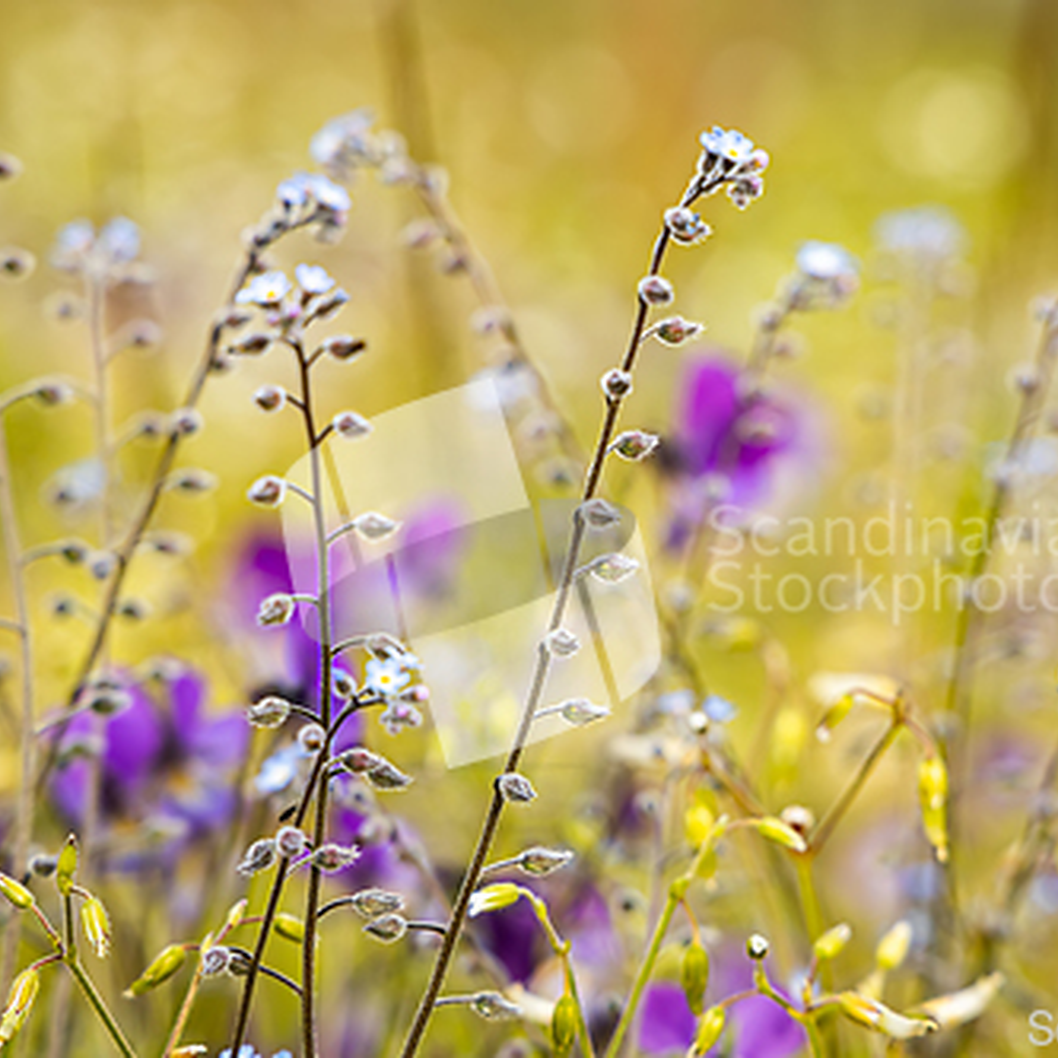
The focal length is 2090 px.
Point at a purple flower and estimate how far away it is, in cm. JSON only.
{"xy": [157, 760], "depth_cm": 23.6}
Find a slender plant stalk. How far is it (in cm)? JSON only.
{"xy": [4, 506], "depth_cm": 20.0}
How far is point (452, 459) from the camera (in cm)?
27.3
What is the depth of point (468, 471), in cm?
27.0
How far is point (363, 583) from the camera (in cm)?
22.9
